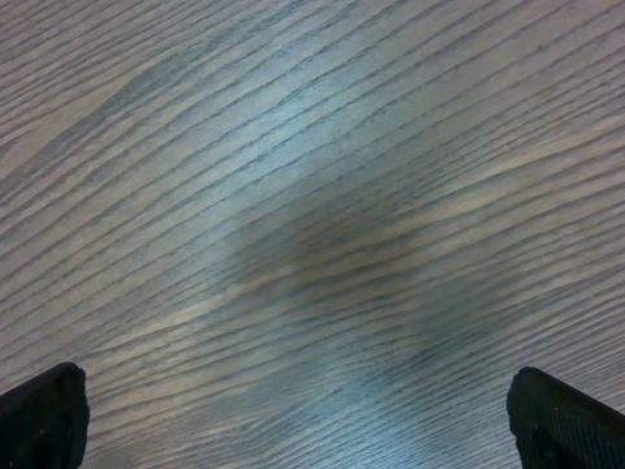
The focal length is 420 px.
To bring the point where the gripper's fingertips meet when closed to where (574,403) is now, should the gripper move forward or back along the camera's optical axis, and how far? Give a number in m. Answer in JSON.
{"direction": "back", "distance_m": 0.021}

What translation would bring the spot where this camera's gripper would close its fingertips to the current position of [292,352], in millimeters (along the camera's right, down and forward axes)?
(-10, 29, 131)

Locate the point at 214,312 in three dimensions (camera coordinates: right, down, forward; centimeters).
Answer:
(-5.3, 4.1, 22.5)

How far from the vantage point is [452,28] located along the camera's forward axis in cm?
20.5

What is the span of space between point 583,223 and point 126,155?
23.6cm

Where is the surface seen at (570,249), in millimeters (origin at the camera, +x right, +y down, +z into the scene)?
(131, 8, 215)

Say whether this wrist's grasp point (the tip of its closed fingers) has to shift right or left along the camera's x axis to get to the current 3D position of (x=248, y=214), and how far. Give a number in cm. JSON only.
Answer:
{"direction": "left", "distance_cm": 3.2}

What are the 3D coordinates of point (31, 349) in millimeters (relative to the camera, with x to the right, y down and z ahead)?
(-156, 64, 232)

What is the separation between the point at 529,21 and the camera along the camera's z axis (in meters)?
0.203

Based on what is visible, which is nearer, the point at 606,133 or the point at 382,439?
the point at 606,133

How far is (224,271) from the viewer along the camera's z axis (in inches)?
8.76

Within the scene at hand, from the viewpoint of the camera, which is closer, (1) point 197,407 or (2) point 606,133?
(2) point 606,133

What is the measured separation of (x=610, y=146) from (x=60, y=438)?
0.248 m

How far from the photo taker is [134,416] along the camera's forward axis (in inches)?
9.21

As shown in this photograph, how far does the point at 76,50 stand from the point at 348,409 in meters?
0.236

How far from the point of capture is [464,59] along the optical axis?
206 mm

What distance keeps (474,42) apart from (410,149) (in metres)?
0.059

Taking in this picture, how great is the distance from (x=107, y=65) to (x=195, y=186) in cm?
7.6

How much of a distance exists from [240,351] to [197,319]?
29mm

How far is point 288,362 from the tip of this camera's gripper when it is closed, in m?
0.137

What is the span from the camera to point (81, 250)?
224mm

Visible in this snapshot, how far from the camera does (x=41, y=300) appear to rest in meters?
0.228

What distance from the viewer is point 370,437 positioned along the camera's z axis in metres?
0.230

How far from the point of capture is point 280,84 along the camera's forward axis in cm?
21.0
